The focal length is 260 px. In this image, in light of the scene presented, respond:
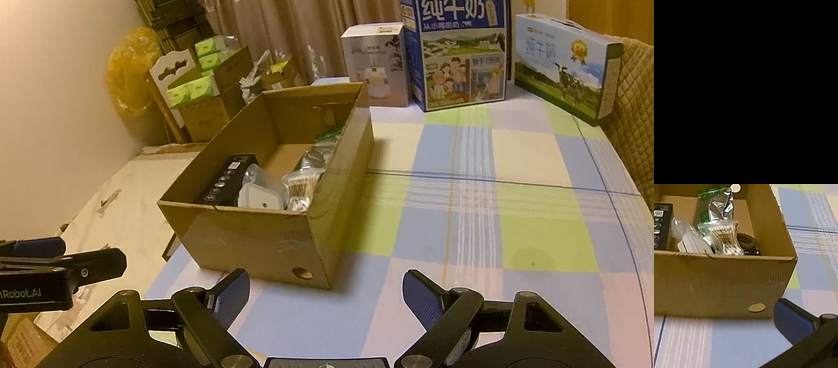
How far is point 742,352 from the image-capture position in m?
0.362

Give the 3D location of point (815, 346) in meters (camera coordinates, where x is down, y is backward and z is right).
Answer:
(0.023, -0.081, 0.023)

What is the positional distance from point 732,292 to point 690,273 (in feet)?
0.209

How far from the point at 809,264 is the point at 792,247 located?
19.6 cm

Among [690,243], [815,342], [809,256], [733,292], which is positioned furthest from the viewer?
[809,256]

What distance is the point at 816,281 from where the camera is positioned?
0.481 meters

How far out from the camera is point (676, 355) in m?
0.337

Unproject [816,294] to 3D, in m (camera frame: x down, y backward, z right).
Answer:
(0.035, -0.460, 0.128)

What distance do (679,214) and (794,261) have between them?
1.074 feet

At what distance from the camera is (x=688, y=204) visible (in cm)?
57.0

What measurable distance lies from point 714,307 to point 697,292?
0.133 feet

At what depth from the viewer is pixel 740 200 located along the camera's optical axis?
0.611 metres

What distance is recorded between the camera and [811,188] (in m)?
0.718

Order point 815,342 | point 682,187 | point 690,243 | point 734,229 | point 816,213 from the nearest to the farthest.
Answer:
point 815,342, point 690,243, point 734,229, point 682,187, point 816,213

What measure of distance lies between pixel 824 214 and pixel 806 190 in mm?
107

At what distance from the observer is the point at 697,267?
299mm

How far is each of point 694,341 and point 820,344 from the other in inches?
11.79

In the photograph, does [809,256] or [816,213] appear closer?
[809,256]

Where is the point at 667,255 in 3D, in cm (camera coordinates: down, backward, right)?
(-2.2, -28.2, -8.7)

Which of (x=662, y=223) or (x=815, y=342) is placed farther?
(x=662, y=223)

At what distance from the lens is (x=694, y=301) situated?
34.9cm

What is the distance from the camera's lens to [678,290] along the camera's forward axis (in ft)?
1.074

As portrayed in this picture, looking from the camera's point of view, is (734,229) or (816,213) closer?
(734,229)
